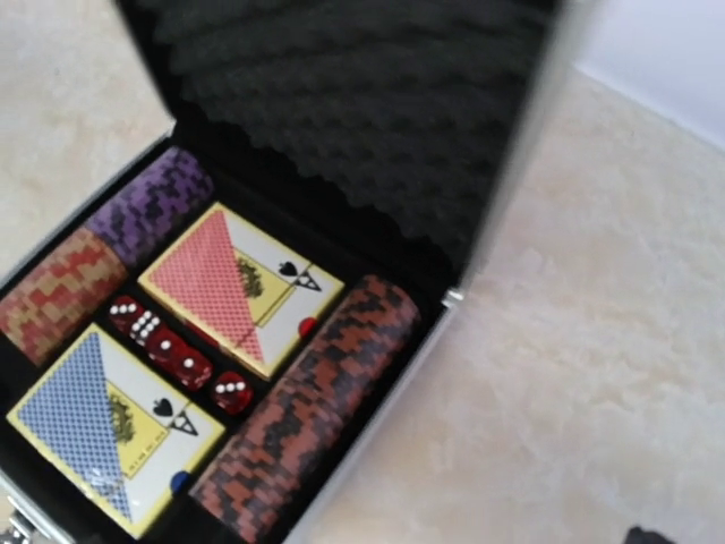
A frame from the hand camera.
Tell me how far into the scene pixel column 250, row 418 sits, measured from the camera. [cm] The depth is 25.3 cm.
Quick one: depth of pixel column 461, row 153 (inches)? Looks like 8.2 in.
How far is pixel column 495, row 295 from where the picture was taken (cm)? Around 34.1 cm.
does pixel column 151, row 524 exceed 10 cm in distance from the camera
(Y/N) Y
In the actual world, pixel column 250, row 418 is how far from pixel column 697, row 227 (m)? Straight line: 0.341 m.
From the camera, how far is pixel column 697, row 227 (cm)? About 38.7 cm.
